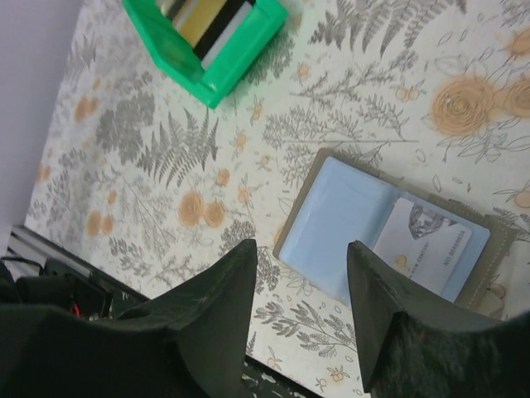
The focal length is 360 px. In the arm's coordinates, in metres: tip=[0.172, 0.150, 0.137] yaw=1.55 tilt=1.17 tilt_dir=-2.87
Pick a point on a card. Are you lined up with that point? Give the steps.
Card: pixel (422, 240)
Spot straight below the gripper: (402, 258)
Error right in the picture ≈ 0.015 m
Error up in the picture ≈ 0.011 m
Picture right, in the arm's axes = (cos(yaw), sin(yaw)) = (cos(1.55), sin(1.55)) = (0.021, 1.000)
Picture up, in the arm's axes = (-sin(yaw), cos(yaw)) = (-1.000, 0.021)
Move = error right × picture right + error up × picture up = 0.015 × (0.021, 1.000) + 0.011 × (-1.000, 0.021) = (-0.011, 0.015) m
Target = tip + move = (0.172, 0.150) + (-0.011, 0.015) = (0.161, 0.165) m
Distance to move = √((-0.011)² + 0.015²) = 0.019 m
Lined up (within 0.02 m)? 0.019 < 0.02, so yes
